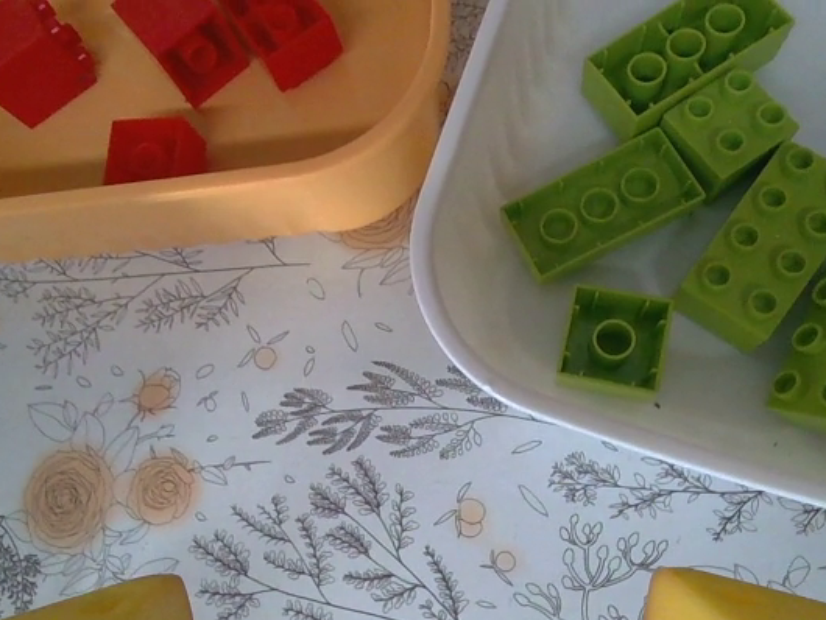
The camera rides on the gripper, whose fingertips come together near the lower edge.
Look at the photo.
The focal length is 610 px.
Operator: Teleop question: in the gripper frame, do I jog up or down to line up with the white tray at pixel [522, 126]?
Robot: Up.
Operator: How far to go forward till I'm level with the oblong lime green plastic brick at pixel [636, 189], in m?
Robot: Around 0.152 metres.
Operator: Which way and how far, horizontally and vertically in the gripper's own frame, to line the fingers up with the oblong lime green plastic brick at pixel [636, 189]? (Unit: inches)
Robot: Right: 3.1 inches / up: 1.6 inches.
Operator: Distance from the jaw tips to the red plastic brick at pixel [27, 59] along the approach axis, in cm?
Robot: Around 21.9 centimetres.
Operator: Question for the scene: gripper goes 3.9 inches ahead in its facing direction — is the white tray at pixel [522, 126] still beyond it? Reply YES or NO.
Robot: YES.
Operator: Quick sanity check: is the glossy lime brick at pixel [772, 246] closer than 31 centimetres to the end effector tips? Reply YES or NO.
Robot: YES.
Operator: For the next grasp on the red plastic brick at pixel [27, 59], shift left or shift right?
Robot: Left.
